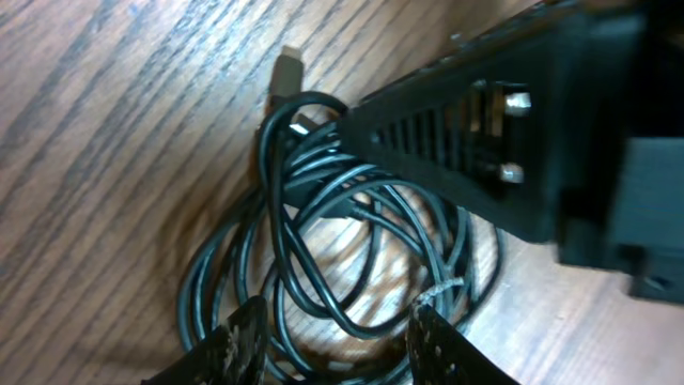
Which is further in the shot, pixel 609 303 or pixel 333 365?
pixel 609 303

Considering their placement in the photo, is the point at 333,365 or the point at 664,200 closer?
the point at 664,200

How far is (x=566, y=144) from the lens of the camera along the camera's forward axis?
88 millimetres

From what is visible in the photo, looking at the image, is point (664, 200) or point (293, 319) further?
point (293, 319)

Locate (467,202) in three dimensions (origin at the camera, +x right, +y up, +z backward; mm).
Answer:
(41, -3, -115)

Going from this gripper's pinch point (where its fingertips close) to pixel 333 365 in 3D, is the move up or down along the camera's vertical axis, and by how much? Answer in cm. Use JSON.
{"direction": "down", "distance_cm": 5.1}

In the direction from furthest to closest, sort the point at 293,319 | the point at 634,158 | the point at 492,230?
the point at 492,230 → the point at 293,319 → the point at 634,158

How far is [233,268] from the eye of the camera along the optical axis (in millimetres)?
144

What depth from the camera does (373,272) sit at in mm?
171

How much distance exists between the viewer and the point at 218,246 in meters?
0.141

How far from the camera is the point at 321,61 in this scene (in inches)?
5.76

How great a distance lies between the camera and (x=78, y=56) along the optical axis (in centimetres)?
12.0

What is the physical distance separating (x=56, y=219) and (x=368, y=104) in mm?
121

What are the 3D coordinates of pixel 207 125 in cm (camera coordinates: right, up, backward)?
(-5.3, 2.7, -13.6)

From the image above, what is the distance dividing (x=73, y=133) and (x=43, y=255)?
0.046 m

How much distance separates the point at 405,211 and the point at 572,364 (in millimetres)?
178

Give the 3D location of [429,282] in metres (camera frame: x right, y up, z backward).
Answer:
(0.045, -0.047, -0.182)

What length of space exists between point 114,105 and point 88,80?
0.037ft

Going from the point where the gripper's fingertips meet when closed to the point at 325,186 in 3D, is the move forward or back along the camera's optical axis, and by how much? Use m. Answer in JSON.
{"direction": "forward", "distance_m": 0.049}

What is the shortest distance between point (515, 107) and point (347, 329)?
0.362ft

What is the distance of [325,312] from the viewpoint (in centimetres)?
14.9

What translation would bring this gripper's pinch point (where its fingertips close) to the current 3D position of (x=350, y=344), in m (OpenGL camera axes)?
(0.005, -0.042, -0.078)

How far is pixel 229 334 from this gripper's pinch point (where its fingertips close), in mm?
34

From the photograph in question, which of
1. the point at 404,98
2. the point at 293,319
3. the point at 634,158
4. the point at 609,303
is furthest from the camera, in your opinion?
the point at 609,303

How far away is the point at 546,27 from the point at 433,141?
0.043 m

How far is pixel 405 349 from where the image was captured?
7.20 inches

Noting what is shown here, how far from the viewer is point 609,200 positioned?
82 millimetres
